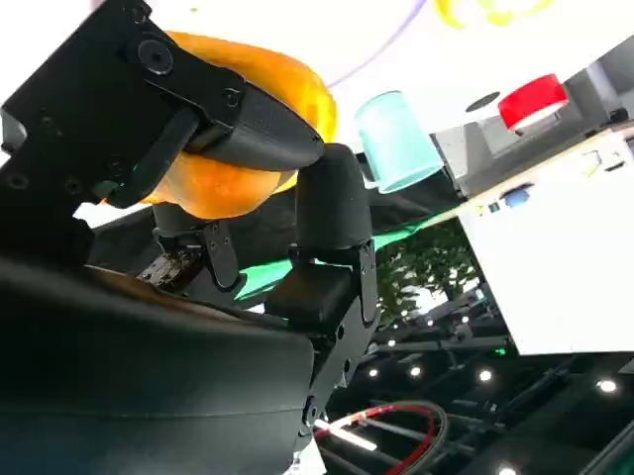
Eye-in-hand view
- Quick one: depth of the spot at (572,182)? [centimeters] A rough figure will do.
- Roughly 201 centimeters.
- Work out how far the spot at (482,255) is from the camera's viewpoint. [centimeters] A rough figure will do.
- Roughly 269 centimeters.
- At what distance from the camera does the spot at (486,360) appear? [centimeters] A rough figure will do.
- Roughly 525 centimeters.
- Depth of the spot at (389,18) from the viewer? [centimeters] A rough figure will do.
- Roughly 27 centimeters.
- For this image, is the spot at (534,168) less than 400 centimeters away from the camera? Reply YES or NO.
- YES.
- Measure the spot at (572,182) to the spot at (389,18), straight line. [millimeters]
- Roughly 2162 millimeters.
